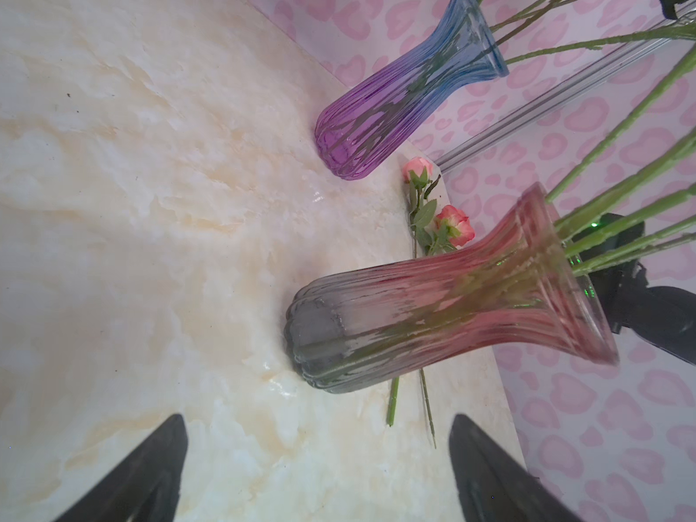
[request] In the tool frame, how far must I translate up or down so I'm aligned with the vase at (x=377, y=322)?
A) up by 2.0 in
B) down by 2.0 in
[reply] B
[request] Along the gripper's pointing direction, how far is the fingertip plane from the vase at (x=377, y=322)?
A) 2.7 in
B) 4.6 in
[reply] B
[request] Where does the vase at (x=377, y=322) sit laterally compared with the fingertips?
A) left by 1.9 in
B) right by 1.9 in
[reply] B
